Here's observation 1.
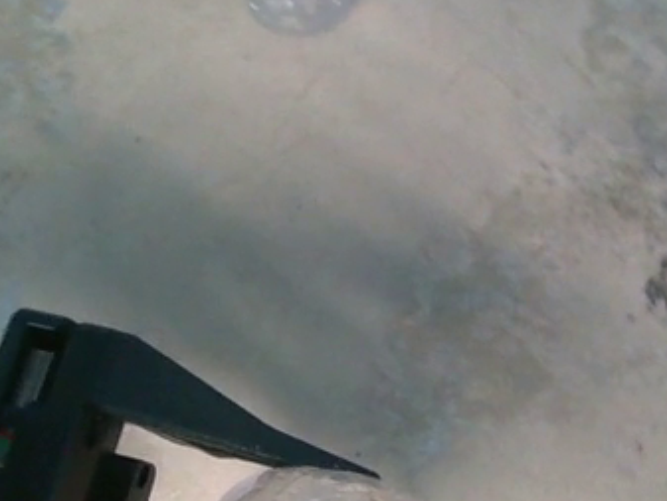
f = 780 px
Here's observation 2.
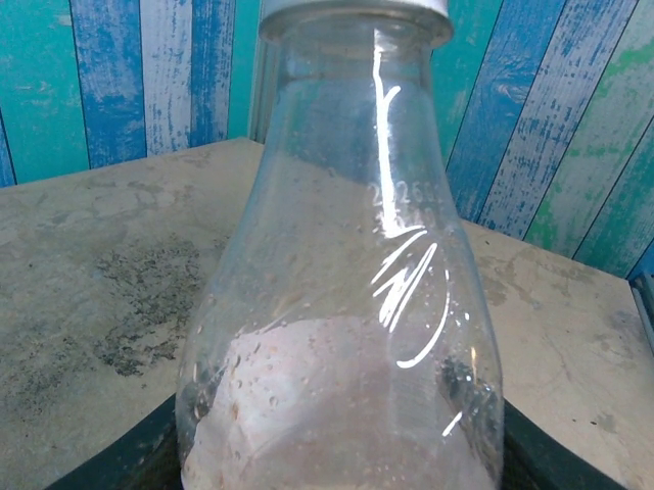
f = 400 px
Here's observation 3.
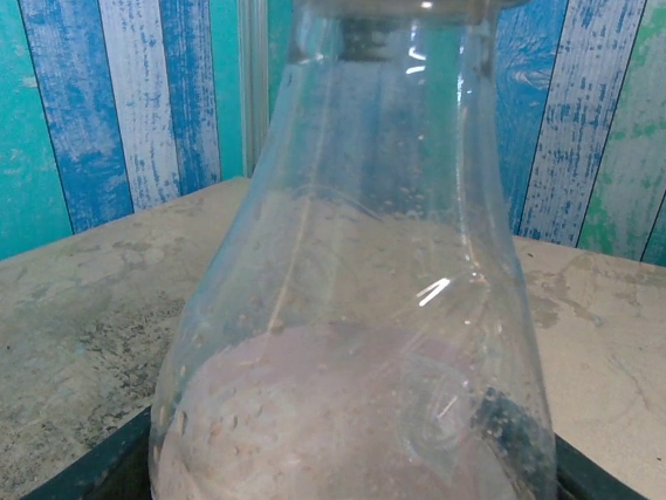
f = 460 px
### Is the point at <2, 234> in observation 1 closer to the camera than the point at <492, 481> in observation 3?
no

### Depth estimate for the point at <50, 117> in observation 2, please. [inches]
19.3 inches

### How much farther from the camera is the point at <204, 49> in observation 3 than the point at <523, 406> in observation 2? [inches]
15.5 inches

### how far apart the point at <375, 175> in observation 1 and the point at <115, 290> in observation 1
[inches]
5.8 inches

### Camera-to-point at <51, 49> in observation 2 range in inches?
18.3 inches

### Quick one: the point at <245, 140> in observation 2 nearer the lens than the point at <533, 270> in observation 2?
no

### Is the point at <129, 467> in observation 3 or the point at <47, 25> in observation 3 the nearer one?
the point at <129, 467> in observation 3

